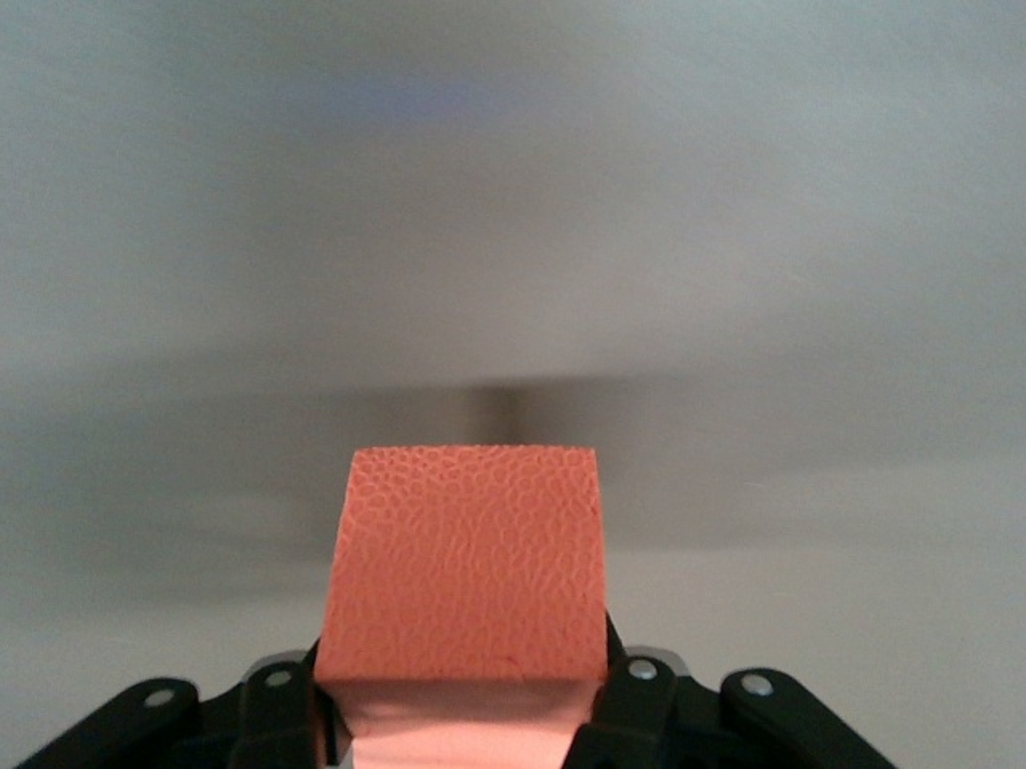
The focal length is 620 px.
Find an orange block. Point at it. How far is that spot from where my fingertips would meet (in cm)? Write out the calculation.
Where the fingertips would meet: pixel (476, 612), depth ≈ 16.4 cm
Orange block: pixel (460, 652), depth ≈ 12.1 cm
Ahead = object depth − fingertip depth = 12.1 − 16.4 = -4.3 cm
Right of the fingertips ≈ 0.0 cm
Down from the fingertips ≈ -0.8 cm
Total distance = √(ahead² + right² + down²) = √((-4.3)² + 0.0² + (-0.8)²) = 4.4 cm
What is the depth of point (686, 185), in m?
0.156
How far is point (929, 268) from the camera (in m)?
0.166
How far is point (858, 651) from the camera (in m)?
0.262
